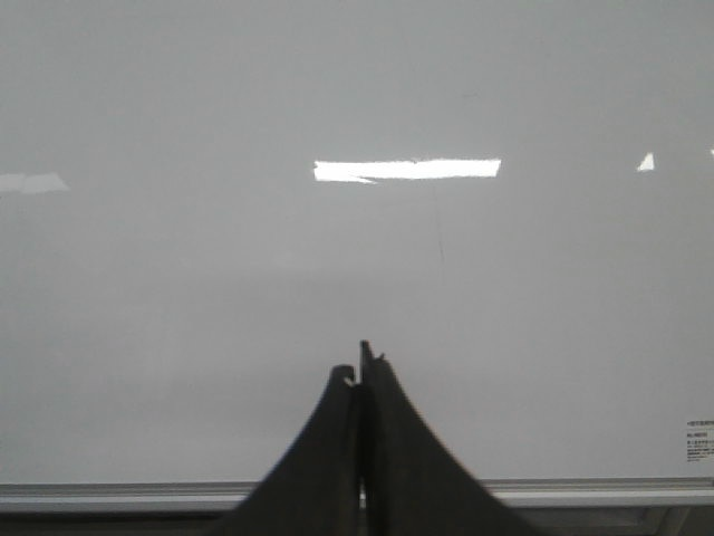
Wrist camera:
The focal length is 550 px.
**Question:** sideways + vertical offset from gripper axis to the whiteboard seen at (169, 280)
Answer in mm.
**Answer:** It's 123 mm left and 69 mm down.

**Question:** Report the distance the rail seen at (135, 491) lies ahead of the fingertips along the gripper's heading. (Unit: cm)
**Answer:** About 19.2 cm.

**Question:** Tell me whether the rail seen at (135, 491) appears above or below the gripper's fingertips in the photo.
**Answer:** In the photo, the rail seen at (135, 491) is below the gripper's fingertips.

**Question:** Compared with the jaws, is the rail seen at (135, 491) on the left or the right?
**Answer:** Hmm, left.

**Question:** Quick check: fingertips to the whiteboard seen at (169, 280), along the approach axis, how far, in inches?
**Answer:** The whiteboard seen at (169, 280) is 8.9 in ahead.

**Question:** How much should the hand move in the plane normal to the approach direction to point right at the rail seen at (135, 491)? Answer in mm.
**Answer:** It's 150 mm left and 207 mm down.

